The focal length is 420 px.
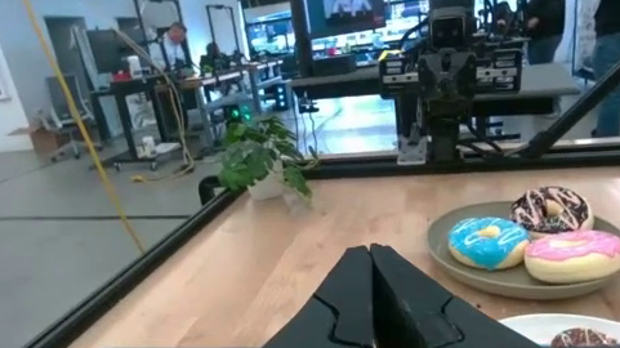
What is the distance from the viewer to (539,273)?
369mm

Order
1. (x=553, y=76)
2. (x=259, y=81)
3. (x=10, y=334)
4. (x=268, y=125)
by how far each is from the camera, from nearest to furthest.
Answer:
1. (x=268, y=125)
2. (x=553, y=76)
3. (x=10, y=334)
4. (x=259, y=81)

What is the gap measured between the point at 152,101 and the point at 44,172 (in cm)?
151.9

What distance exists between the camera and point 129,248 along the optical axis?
236.9 cm

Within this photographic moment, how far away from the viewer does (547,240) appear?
38.4cm

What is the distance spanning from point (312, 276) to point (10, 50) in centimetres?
532.5

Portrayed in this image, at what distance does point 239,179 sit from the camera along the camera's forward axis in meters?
0.67

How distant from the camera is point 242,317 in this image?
41.3cm

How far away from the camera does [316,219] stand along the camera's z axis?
61.8 cm

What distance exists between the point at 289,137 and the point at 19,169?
4369mm

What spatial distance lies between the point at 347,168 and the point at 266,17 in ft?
13.24

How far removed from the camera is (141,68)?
3857 millimetres

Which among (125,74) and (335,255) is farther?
(125,74)

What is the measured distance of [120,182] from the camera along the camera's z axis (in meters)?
3.65

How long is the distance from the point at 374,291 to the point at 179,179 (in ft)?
11.71

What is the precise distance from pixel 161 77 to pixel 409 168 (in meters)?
3.45

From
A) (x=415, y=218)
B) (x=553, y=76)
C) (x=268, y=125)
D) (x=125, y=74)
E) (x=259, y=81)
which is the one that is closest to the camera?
(x=415, y=218)

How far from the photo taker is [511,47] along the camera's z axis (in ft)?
1.77

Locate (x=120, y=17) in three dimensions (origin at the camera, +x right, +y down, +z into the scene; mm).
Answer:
(-1950, -1612, 4383)

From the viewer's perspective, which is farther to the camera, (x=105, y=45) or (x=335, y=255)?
(x=105, y=45)

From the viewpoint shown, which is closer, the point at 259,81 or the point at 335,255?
the point at 335,255

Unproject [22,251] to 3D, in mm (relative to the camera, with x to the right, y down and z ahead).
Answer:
(-1697, 463, 2498)

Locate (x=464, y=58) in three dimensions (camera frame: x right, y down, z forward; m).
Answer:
(0.200, -0.149, 0.533)
